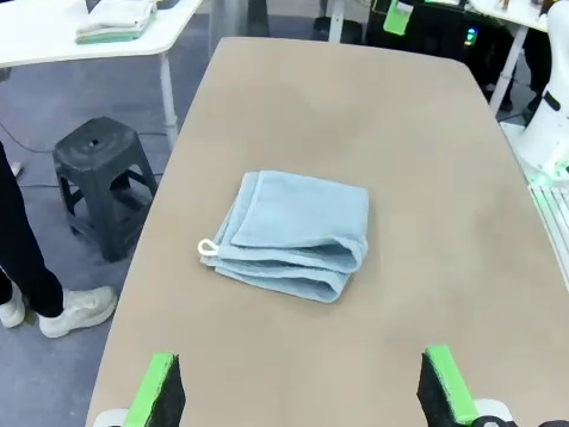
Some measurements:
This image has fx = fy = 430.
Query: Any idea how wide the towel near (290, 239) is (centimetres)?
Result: 19.0 centimetres.
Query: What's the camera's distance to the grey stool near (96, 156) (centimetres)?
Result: 130.0 centimetres.
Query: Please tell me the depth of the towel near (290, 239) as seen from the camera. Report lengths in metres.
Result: 0.555 metres.
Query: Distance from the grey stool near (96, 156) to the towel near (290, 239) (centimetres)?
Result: 103.4 centimetres.
